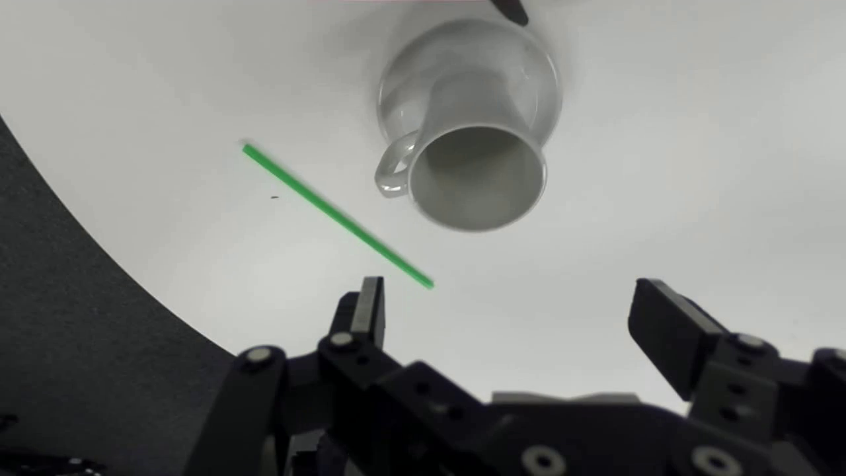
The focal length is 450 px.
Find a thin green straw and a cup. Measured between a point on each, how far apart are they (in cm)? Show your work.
Thin green straw: pixel (251, 151), depth ≈ 40.8 cm
Cup: pixel (471, 179), depth ≈ 34.8 cm
Difference in the image plane ≈ 19.4 cm
Depth difference = 40.8 - 34.8 = 6.0 cm
Distance = √(difference in the image plane² + depth difference²) = √(19.4² + 6.0²) = 20.3 cm
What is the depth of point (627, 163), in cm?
40.9
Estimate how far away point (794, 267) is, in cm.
49.2
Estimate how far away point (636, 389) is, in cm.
67.4
